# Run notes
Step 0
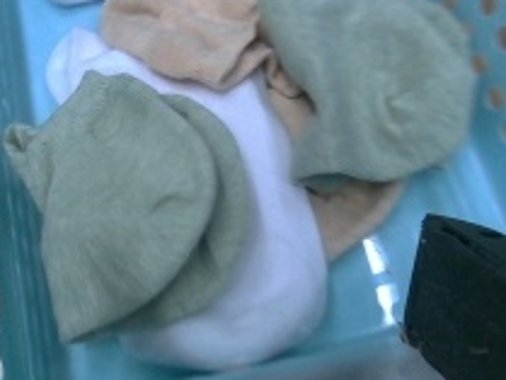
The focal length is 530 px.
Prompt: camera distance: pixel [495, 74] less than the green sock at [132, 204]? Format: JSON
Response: {"result": false}

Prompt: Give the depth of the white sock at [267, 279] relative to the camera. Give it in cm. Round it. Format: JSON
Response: {"result_cm": 18}

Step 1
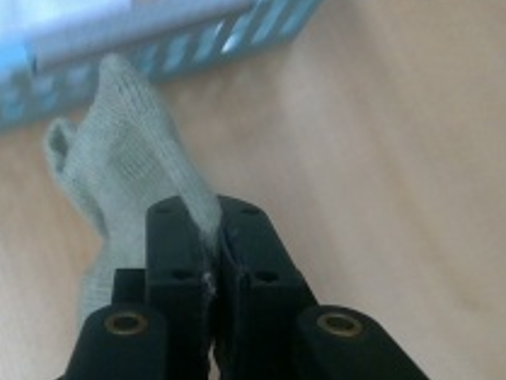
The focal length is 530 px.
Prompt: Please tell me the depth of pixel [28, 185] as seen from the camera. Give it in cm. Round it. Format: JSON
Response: {"result_cm": 23}

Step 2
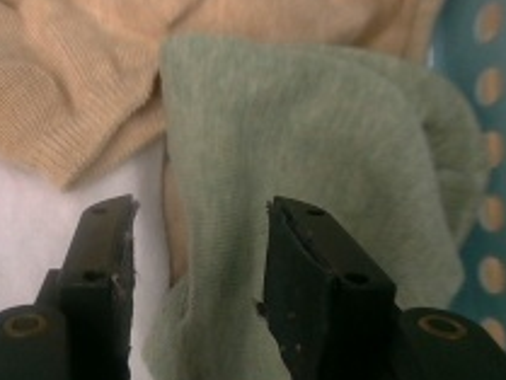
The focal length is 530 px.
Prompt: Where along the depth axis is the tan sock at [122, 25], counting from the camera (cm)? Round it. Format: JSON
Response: {"result_cm": 13}

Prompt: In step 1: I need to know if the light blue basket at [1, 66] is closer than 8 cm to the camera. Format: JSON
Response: {"result": false}

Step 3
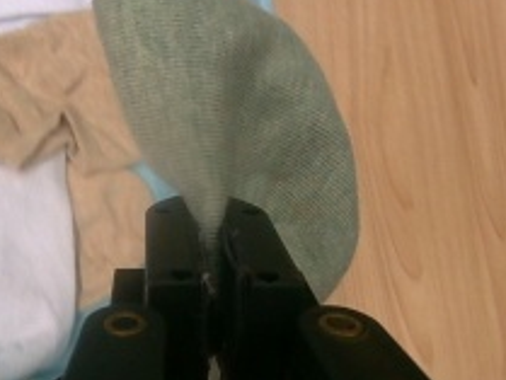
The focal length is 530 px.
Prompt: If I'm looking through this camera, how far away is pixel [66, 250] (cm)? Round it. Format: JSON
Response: {"result_cm": 24}

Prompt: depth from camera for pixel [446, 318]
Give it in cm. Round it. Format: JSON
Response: {"result_cm": 34}

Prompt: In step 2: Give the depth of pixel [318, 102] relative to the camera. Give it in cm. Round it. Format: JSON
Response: {"result_cm": 12}

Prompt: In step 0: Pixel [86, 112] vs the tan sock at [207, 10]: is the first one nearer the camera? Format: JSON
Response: {"result": true}

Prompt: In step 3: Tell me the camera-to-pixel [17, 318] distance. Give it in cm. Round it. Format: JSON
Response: {"result_cm": 23}

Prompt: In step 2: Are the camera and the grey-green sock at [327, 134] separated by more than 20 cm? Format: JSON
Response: {"result": false}

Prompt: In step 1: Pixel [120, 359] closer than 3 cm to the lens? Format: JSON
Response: {"result": false}

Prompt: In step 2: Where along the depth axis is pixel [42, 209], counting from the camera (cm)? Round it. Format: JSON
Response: {"result_cm": 12}

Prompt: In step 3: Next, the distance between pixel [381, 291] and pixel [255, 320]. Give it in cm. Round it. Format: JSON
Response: {"result_cm": 26}

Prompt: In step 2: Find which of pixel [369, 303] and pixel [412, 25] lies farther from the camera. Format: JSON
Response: {"result": "pixel [412, 25]"}

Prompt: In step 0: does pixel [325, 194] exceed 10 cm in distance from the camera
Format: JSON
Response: {"result": true}

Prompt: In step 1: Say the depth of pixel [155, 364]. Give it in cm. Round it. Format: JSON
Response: {"result_cm": 6}

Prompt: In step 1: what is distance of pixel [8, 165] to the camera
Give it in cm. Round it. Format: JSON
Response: {"result_cm": 23}

